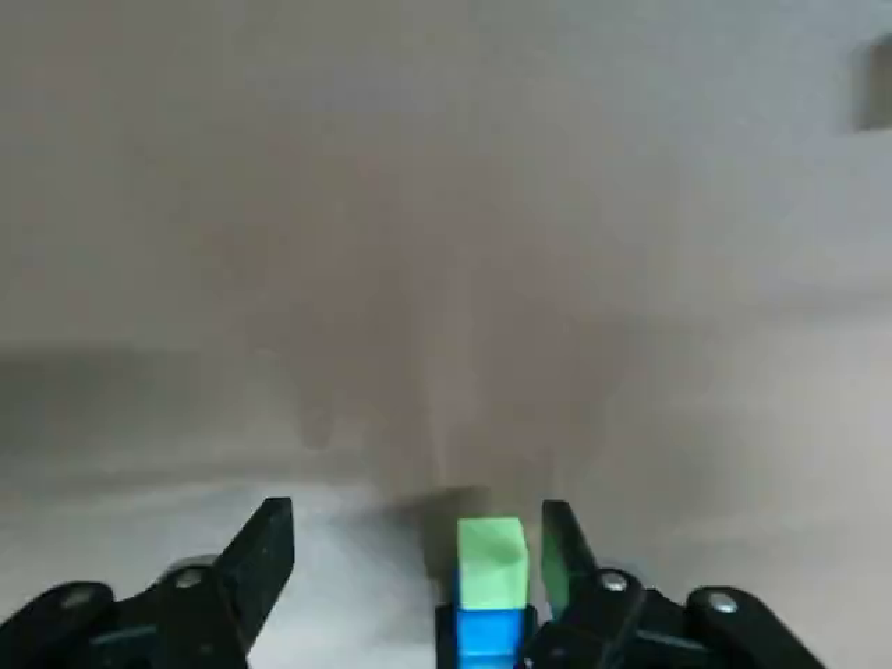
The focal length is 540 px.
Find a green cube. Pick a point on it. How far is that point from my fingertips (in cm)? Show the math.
Where the fingertips would meet: pixel (419, 517), depth ~ 15.6 cm
Green cube: pixel (494, 556), depth ~ 14.4 cm
Ahead = object depth - fingertip depth = 14.4 - 15.6 = -1.2 cm
Right of the fingertips ~ 2.0 cm
Down from the fingertips ~ 0.7 cm
Total distance = sqrt(ahead**2 + right**2 + down**2) = sqrt((-1.2)**2 + 2.0**2 + 0.7**2) = 2.4 cm
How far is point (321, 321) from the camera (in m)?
0.150
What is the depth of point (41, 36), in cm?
12.4
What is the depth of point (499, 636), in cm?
14.7
